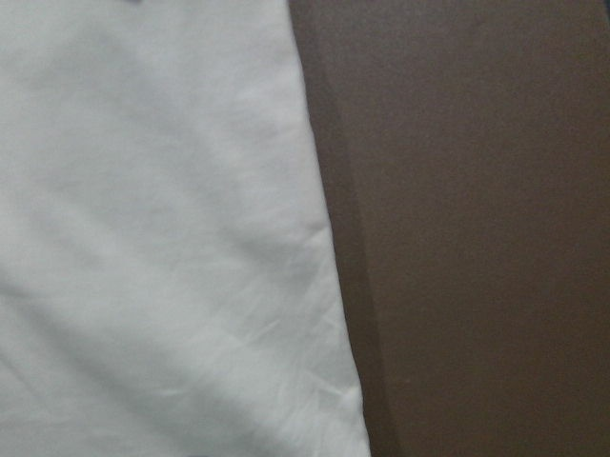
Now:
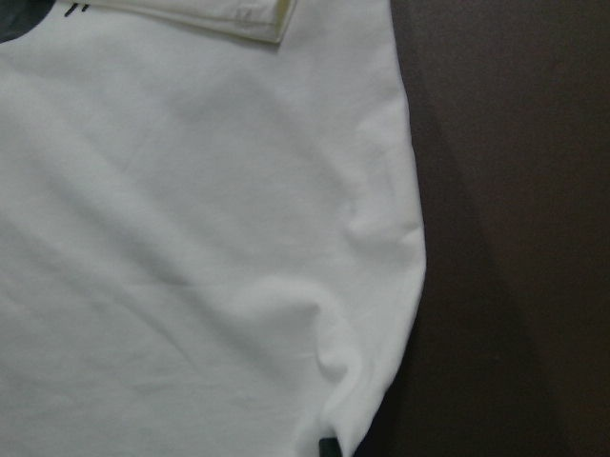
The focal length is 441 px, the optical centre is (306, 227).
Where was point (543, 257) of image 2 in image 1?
[460, 259]
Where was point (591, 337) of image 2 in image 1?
[514, 354]
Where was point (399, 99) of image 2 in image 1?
[293, 65]
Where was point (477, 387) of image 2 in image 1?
[382, 416]
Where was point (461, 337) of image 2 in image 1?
[364, 357]
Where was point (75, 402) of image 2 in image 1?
out of view
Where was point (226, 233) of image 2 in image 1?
[76, 231]
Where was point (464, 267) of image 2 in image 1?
[368, 271]
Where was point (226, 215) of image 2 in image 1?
[76, 208]
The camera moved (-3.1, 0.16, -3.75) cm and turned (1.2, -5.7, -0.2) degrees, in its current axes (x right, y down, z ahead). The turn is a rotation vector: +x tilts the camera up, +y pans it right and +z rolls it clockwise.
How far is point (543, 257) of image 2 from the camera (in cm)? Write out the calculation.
In image 1: (460, 259)
Lens distortion: small
Corrected for the turn = (460, 259) rotated by (-1.2, 5.7, 0.2) degrees = (511, 270)
Parallax in x = 511 - 543 = -32 px
Pixels from centre = 511 - 306 = 205 px
Depth = (focal length * move right - pixels from centre * move ahead) / parallax = (441 * (-3.1) - 205 * (-3.75)) / (-32) = (-1367.1 - (-768.75)) / (-32) = -598.35 / (-32) = 18.7 cm
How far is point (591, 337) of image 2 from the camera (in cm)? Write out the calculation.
In image 1: (514, 354)
Lens distortion: small
Corrected for the turn = (514, 354) rotated by (-1.2, 5.7, 0.2) degrees = (572, 372)
Parallax in y = 372 - 337 = 35 px
Pixels from centre = 372 - 227 = 145 px
Depth = (focal length * move down - pixels from centre * move ahead) / parallax = (441 * 0.16 - 145 * (-3.75)) / 35 = (70.56 - (-543.75)) / 35 = 614.31 / 35 = 17.6 cm
